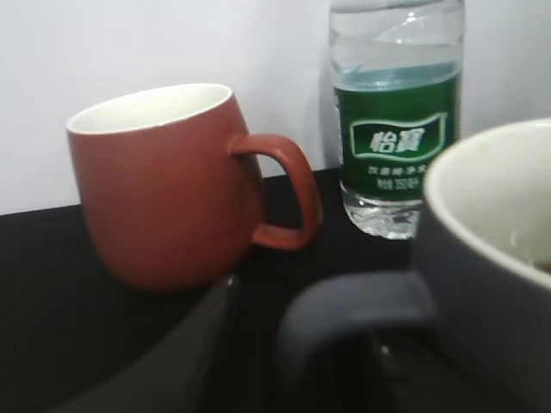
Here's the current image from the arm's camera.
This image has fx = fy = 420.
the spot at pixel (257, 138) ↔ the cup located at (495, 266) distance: 5 inches.
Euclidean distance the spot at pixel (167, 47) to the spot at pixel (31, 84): 4 inches.
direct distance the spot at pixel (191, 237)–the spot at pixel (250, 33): 6 inches.
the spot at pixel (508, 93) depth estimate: 11 inches.
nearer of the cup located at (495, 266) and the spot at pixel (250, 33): The cup located at (495, 266).
